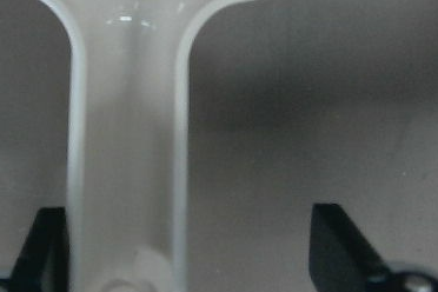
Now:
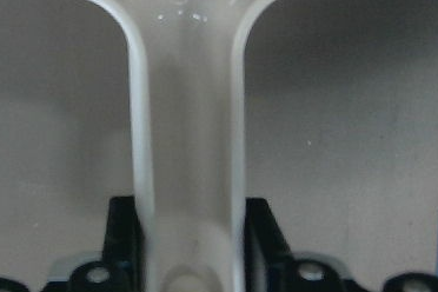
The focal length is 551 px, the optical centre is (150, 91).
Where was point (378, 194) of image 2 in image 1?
[384, 217]
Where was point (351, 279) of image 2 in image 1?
on the gripper
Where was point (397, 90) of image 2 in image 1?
[405, 105]
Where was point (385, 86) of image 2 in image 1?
[392, 101]
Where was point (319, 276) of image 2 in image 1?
on the gripper
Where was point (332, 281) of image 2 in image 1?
on the gripper
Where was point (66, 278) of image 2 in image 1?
on the gripper
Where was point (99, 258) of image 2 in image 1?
on the gripper
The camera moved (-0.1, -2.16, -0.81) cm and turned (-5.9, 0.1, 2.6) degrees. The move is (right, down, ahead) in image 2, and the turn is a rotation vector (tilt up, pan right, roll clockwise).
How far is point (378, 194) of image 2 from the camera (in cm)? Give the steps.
Match in image 1: (384, 217)
Lens distortion: small
Without the rotation = (384, 217) rotated by (5.9, -0.1, -2.6) degrees = (383, 148)
Shift in y = 148 - 194 = -46 px
Pixels from centre = 148 - 91 = 57 px
Depth = (focal length * move down - pixels from centre * move ahead) / shift = (551 * (-2.16) - 57 * (-0.81)) / (-46) = (-1190.16 - (-46.17)) / (-46) = -1143.99 / (-46) = 24.9 cm
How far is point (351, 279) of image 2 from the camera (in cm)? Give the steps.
Match in image 1: it moves with the camera, so can't triangulate
Depth: about 11.0 cm
